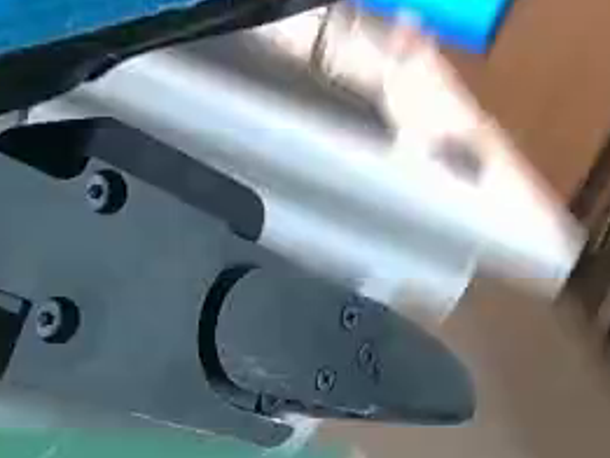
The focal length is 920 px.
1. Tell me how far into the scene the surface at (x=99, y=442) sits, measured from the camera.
About 50.3 centimeters
